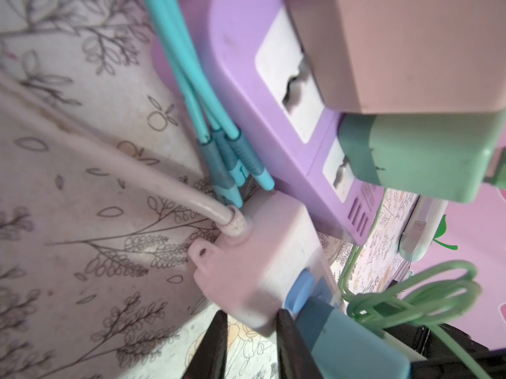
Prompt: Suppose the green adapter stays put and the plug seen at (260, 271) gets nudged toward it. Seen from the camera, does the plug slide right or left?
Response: right

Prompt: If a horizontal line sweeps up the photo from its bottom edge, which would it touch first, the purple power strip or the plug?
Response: the plug

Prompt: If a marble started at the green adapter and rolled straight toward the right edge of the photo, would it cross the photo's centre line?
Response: no

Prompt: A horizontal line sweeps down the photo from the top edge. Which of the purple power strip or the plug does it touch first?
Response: the purple power strip

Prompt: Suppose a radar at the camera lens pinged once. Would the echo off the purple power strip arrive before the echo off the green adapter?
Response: yes

